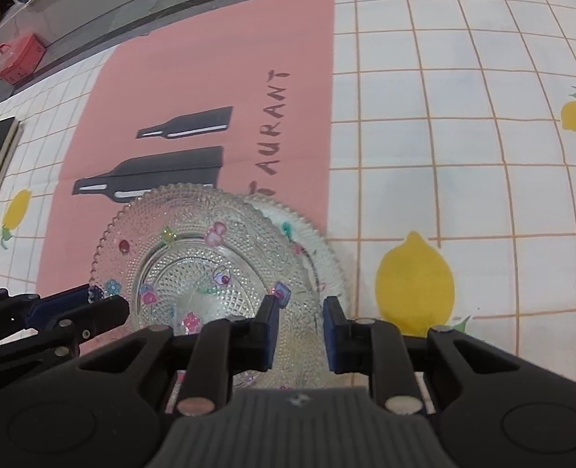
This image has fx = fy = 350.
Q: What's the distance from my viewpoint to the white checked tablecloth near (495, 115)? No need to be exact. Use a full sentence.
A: In camera coordinates, the white checked tablecloth near (495, 115) has a depth of 21 centimetres.
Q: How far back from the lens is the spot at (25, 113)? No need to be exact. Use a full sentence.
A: From where the picture was taken, the spot at (25, 113) is about 42 centimetres away.
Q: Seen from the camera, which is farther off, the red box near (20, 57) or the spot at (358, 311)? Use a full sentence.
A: Between the red box near (20, 57) and the spot at (358, 311), the object deeper in the scene is the red box near (20, 57).
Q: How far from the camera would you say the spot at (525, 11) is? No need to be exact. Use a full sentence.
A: The spot at (525, 11) lies at roughly 23 centimetres from the camera.
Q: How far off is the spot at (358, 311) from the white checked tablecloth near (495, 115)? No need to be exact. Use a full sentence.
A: As the crow flies, the white checked tablecloth near (495, 115) to the spot at (358, 311) is 17 centimetres.
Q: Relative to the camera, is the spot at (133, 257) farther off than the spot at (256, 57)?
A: No
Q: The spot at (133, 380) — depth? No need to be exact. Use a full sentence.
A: The camera is separated from the spot at (133, 380) by 6 centimetres.
